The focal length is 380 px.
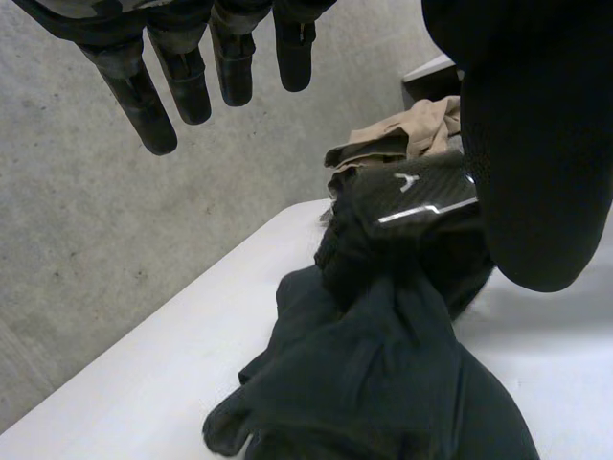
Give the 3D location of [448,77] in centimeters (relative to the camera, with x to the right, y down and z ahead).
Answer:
(62.8, -69.4, 166.1)

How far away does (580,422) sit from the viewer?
0.242 m

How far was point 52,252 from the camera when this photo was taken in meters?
0.592

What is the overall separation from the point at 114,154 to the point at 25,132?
0.134 m

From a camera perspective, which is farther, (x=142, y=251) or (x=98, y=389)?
(x=142, y=251)

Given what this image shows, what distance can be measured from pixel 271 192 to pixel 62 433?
66.4cm

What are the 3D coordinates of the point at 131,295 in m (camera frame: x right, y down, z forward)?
(-0.321, 0.114, 0.683)

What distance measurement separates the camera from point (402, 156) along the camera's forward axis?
55.7cm

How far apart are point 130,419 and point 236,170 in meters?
0.592

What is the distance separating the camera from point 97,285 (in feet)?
2.095

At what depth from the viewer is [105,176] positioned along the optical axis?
66.3 cm

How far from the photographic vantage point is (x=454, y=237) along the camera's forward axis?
24.8cm

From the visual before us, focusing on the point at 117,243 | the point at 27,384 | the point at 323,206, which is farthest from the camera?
the point at 323,206

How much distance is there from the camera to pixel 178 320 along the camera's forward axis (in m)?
0.626

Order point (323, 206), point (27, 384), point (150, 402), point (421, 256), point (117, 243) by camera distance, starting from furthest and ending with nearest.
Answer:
point (323, 206) > point (117, 243) > point (27, 384) > point (150, 402) > point (421, 256)

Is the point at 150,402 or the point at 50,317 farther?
the point at 50,317

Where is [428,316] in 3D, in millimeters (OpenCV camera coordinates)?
(80, 55, 246)

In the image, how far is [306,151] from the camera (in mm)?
1103

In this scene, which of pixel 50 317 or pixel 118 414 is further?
pixel 50 317

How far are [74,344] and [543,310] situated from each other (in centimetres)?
66.0

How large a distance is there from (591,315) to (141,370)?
53.2cm

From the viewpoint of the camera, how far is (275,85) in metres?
1.022

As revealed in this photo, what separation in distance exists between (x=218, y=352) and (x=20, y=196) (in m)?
0.391
